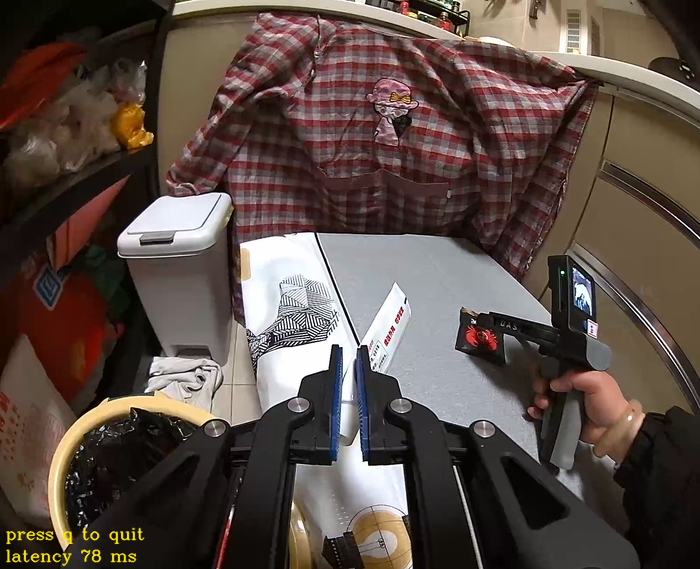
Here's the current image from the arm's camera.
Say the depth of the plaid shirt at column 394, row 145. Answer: 51.6cm
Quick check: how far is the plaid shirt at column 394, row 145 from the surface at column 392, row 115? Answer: 6.7cm
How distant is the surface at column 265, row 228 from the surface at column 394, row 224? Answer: 30.4cm
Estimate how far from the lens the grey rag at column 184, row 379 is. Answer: 49.2cm
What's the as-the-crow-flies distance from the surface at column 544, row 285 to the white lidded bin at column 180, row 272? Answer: 69.2cm
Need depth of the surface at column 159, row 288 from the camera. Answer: 39.8cm
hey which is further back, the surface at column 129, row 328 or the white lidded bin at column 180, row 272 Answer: the surface at column 129, row 328
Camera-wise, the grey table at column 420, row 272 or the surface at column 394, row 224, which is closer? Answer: the grey table at column 420, row 272
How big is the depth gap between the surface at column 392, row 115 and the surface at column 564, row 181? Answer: 11.2cm
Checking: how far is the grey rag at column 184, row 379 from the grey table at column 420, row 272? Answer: 54.2cm
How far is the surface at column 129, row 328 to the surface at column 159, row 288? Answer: 20.0cm
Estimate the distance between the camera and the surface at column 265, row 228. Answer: 59.5cm
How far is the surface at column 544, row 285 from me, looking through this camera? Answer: 45.5cm
